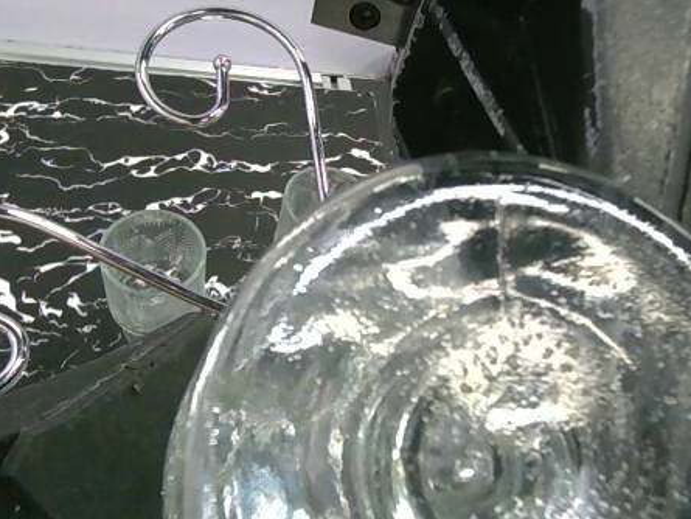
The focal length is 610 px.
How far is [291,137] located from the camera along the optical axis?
0.641 m

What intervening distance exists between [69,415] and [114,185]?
0.518 m

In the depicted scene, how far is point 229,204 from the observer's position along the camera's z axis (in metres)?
0.582

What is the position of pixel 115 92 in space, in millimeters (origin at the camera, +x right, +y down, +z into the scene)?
(-230, -168, 623)

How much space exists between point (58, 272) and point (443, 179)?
1.673 ft

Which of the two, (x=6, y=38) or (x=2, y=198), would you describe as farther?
(x=6, y=38)

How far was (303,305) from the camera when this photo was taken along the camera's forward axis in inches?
2.78

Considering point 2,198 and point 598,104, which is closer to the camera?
point 598,104

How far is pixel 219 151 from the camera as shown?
613 millimetres

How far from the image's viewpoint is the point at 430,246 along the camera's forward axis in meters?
0.070

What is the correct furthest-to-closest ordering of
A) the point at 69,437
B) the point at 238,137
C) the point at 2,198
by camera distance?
the point at 238,137 > the point at 2,198 > the point at 69,437

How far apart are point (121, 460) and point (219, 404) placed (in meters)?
0.045

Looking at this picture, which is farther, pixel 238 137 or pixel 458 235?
pixel 238 137

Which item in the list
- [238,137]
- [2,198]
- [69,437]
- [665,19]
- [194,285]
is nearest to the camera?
[665,19]

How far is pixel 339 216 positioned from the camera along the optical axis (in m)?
0.071

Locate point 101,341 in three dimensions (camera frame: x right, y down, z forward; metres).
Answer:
(-0.191, 0.064, 0.493)

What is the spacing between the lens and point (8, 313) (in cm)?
49.0

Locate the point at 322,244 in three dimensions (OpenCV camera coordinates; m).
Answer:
(-0.003, -0.002, 0.070)

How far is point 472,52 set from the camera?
0.095 meters

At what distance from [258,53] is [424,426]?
688 mm

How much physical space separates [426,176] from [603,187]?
19 mm

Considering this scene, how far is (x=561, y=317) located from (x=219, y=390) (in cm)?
3.9

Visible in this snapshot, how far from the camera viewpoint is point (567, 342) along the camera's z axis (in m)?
0.066
